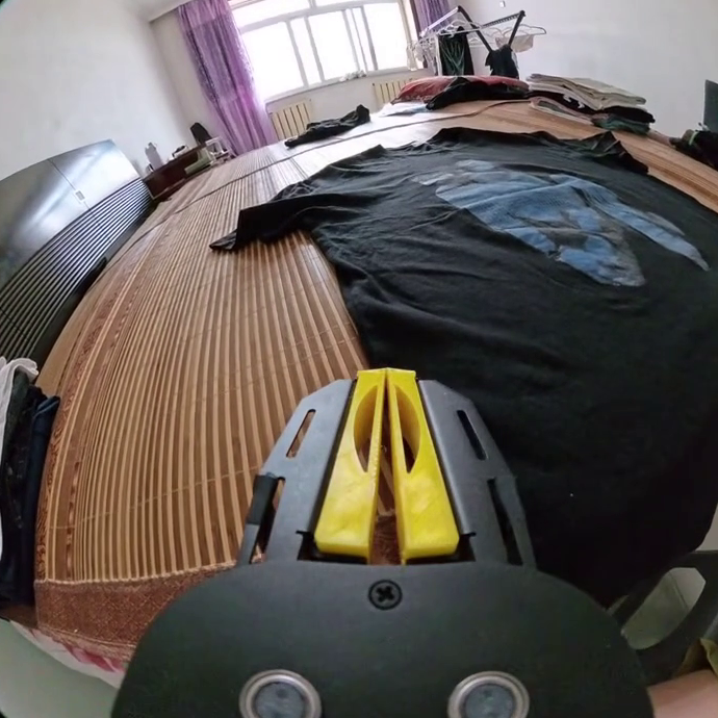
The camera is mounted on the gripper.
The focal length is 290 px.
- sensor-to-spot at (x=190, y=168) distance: 201.1 centimeters.
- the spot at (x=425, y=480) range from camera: 7.5 centimeters.
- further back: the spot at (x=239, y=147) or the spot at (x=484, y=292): The spot at (x=239, y=147).
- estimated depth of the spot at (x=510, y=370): 20.9 centimeters.
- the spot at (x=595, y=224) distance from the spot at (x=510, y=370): 29.5 centimeters.
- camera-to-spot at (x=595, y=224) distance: 29.5 centimeters.
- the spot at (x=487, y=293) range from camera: 26.8 centimeters.
